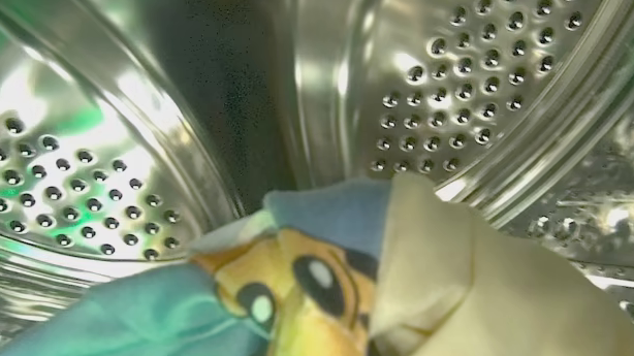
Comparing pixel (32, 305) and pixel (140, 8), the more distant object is pixel (32, 305).
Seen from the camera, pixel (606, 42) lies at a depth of 28.5 cm.
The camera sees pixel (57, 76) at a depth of 27.4 cm.
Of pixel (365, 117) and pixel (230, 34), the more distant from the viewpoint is pixel (365, 117).
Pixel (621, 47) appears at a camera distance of 28.1 cm.
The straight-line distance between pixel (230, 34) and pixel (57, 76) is 9.5 cm.
